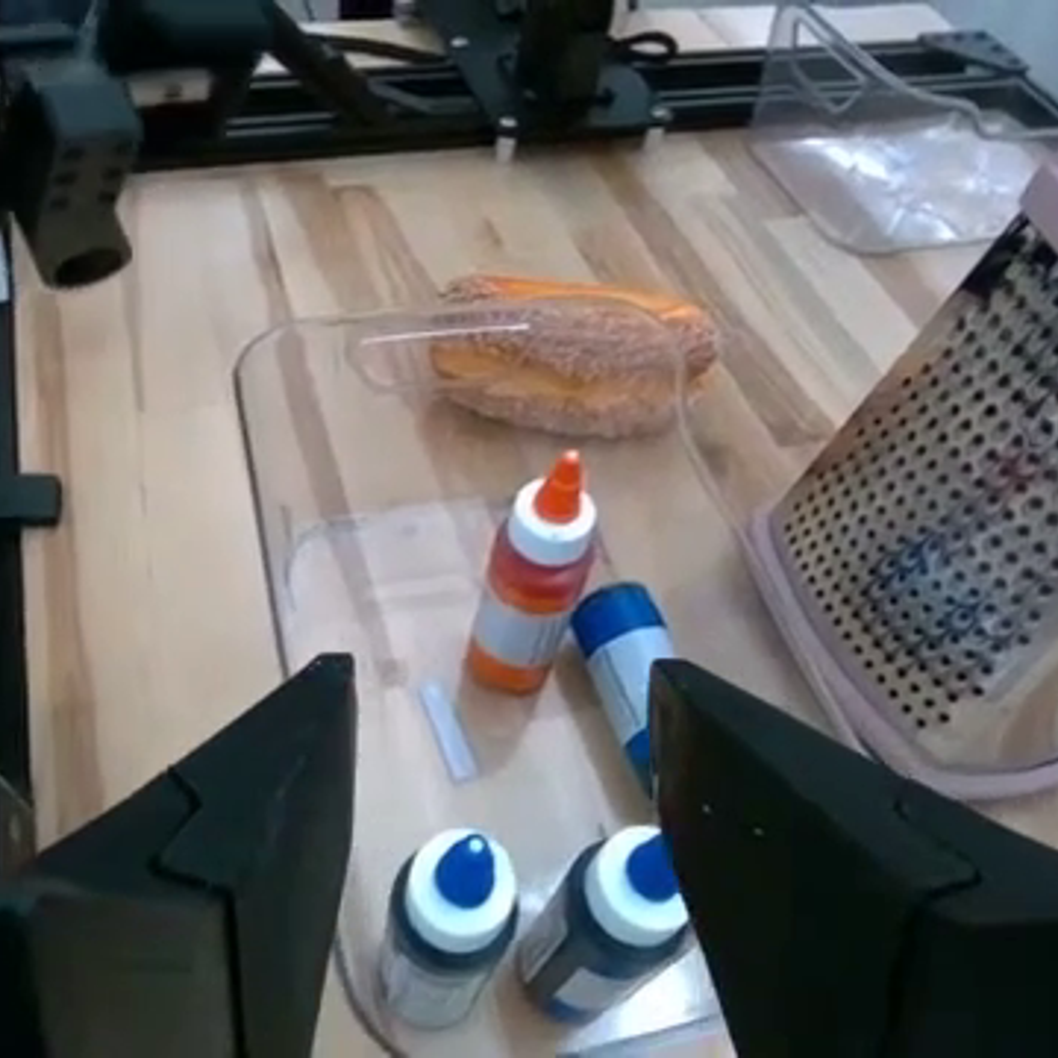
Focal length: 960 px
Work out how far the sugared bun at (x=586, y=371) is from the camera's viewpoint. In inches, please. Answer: About 17.6 inches from the camera.
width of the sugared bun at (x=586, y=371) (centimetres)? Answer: It measures about 7.3 centimetres.
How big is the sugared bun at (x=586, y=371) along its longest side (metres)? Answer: I make the sugared bun at (x=586, y=371) about 0.133 metres.
